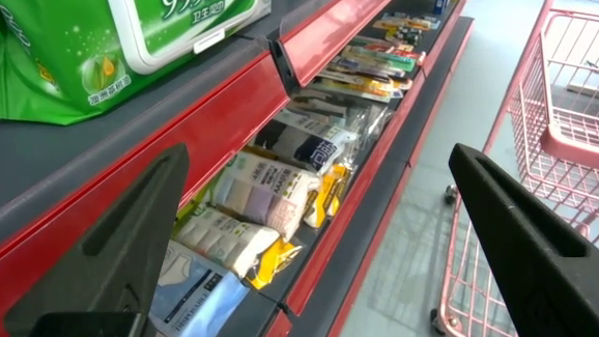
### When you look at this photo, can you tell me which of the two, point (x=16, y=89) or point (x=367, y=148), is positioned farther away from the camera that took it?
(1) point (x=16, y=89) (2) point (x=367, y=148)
2

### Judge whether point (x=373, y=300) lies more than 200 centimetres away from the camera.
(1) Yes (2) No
2

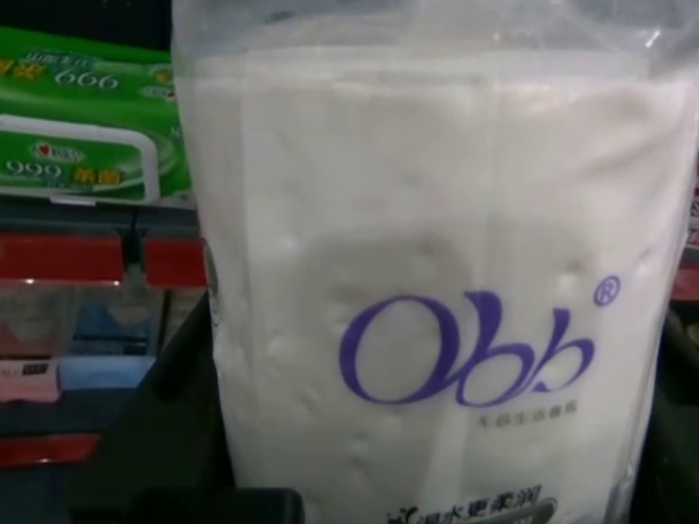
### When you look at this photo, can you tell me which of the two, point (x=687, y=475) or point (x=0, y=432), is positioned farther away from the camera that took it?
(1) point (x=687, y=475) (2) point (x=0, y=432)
2

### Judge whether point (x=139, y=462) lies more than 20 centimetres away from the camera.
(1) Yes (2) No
2

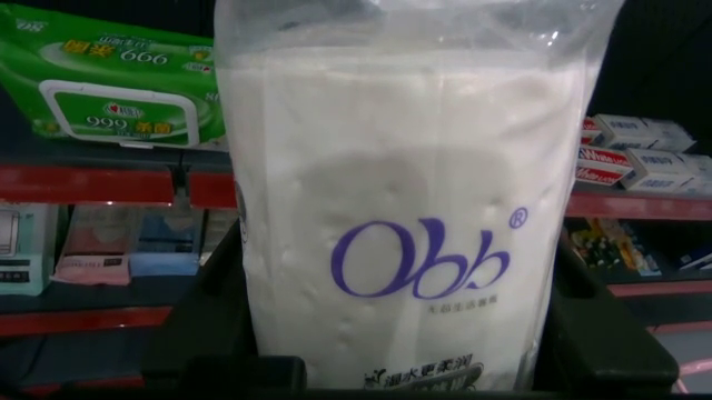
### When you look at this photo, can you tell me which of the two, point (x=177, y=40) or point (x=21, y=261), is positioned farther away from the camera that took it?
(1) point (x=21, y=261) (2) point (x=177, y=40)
1

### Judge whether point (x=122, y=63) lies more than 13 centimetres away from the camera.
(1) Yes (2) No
1

